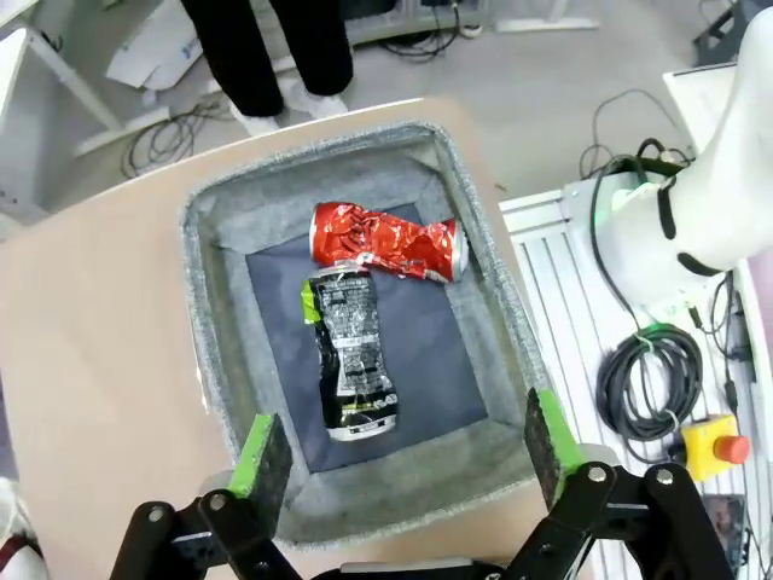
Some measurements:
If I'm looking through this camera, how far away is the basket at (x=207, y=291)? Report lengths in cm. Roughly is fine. 32 cm
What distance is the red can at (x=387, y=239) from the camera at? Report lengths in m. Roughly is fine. 0.35 m
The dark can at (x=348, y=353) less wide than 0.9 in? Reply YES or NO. NO
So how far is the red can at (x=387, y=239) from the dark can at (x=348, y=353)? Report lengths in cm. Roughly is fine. 10 cm
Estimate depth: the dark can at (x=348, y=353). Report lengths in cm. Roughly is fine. 33 cm
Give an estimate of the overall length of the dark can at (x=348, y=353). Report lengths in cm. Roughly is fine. 13 cm
